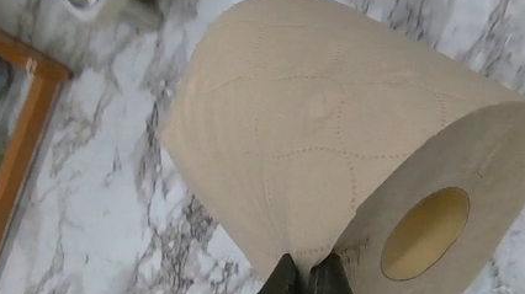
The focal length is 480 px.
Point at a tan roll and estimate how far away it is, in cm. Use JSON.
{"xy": [323, 132], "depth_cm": 14.1}
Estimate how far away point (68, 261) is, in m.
0.411
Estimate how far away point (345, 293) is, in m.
0.109
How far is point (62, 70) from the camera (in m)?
0.386
